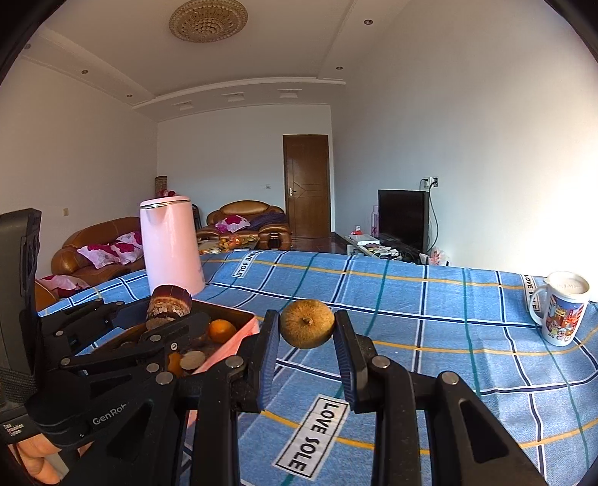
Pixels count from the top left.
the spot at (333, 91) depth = 3.49 m
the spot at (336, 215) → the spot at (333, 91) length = 2.37 m
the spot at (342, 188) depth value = 3.95 m
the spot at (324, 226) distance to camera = 4.70 m
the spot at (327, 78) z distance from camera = 3.06 m
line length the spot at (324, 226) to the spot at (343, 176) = 1.20 m
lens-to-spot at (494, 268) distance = 0.97 m
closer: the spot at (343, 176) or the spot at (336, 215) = the spot at (343, 176)
